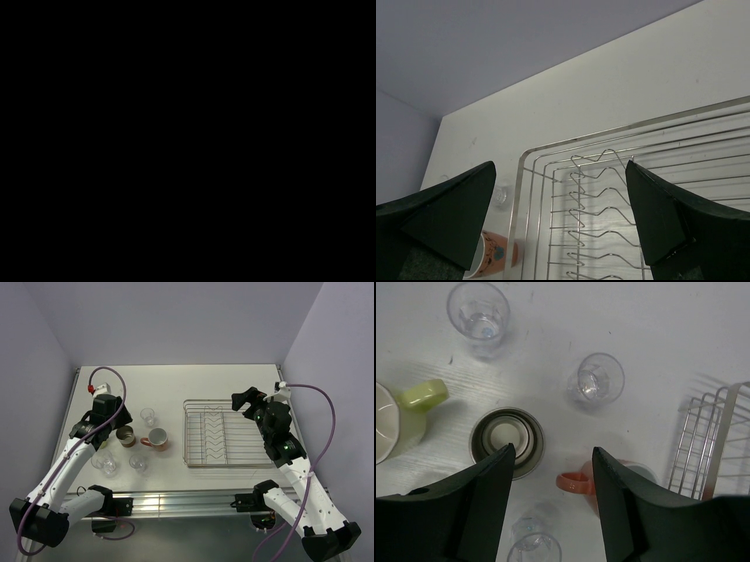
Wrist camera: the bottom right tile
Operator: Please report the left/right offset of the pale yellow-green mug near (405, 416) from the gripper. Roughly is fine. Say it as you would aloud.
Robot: Left: thirteen centimetres.
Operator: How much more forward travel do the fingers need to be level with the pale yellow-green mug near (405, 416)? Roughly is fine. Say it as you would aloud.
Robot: Five centimetres.
